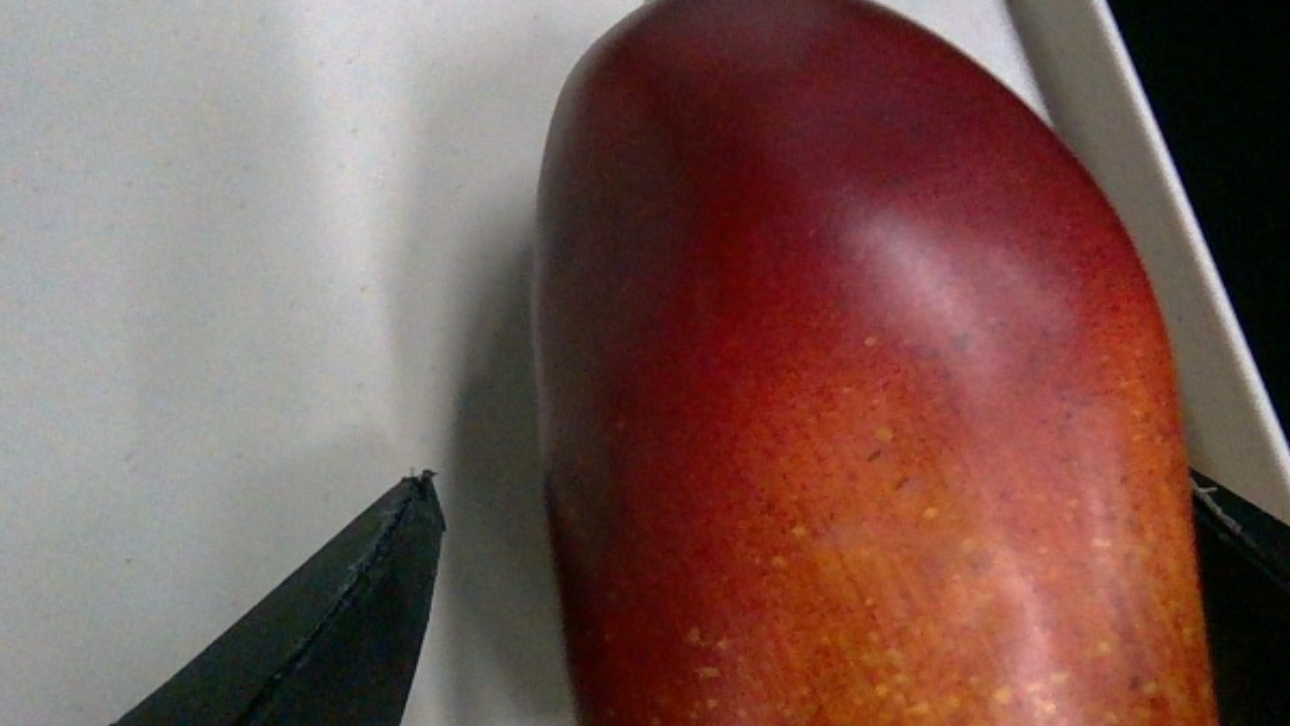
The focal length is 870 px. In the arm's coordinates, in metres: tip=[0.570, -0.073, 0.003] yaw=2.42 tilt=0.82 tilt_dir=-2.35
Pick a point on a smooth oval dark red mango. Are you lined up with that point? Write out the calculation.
Smooth oval dark red mango: at (870, 518)
Where the gripper would land, going straight down: (780, 483)
Gap right in the image ≈ 0.002 m
Gap up in the image ≈ -0.005 m
Image right, in the arm's axes = (cos(yaw), sin(yaw)) = (cos(2.42), sin(2.42)) = (-0.751, 0.661)
Image up, in the arm's axes = (-sin(yaw), cos(yaw)) = (-0.661, -0.751)
Move = gap right × image right + gap up × image up = 0.002 × (-0.751, 0.661) + (-0.005) × (-0.661, -0.751) = (0.002, 0.005) m
Target = tip + move = (0.570, -0.073) + (0.002, 0.005) = (0.572, -0.068) m
Distance to move = √(0.002² + 0.005²) = 0.005 m
Lined up (within 0.02 m)? 0.005 < 0.02, so yes
